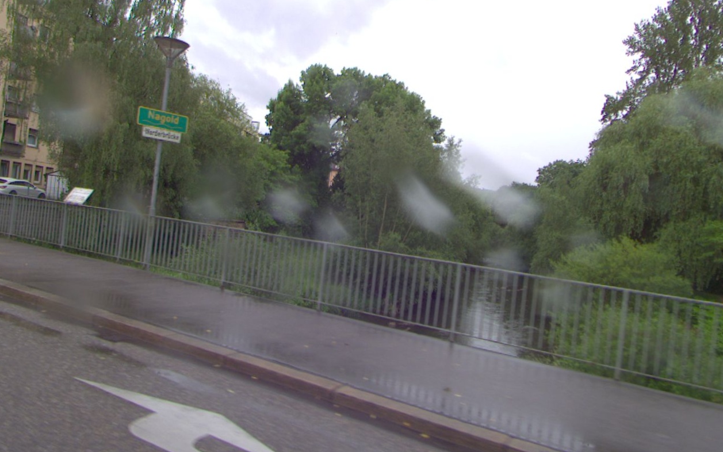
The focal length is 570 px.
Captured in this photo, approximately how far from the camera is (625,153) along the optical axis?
4607 cm

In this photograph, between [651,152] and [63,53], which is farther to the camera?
[651,152]

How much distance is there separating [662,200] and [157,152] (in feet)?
127

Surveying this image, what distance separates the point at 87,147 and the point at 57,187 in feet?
59.4

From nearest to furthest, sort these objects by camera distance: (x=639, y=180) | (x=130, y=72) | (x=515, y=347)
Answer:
(x=515, y=347), (x=130, y=72), (x=639, y=180)

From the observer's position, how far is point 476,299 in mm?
7416

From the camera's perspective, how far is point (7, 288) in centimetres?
759

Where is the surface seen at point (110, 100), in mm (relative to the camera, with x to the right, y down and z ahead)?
(-12751, -6113, 28694)

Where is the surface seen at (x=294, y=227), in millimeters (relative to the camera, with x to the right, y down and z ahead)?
(-8110, 204, 69079)

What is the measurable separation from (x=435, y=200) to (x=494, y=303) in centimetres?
3452

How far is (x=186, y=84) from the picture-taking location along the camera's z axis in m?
36.2

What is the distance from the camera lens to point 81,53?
27.6 metres

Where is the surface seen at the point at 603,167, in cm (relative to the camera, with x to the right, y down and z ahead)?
(2037, -477, 4805)

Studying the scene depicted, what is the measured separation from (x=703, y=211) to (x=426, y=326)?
44.9 metres

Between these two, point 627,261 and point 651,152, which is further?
point 651,152

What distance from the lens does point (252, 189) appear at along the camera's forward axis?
155 ft

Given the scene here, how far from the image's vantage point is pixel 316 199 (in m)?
72.1

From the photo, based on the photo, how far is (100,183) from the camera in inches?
1212

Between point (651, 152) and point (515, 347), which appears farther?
point (651, 152)

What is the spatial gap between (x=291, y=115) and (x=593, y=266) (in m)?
51.3

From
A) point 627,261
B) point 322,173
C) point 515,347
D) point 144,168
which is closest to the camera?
point 515,347

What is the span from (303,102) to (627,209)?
135 feet

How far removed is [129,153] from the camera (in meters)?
30.6
